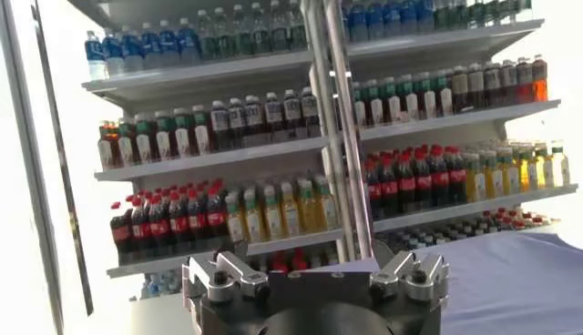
depth check: pixel (158, 57) vs pixel (15, 85), which is farther

Pixel (15, 85).

Report the point-to-point distance between pixel (455, 226) and pixel (158, 57).

1.49 m.

Camera-wise, pixel (10, 232) or pixel (455, 226), which is closer?

Pixel (455, 226).

Pixel (274, 113) — depth?

1.17 m.

What's the depth of pixel (412, 152) in this frame?

1.34 m.

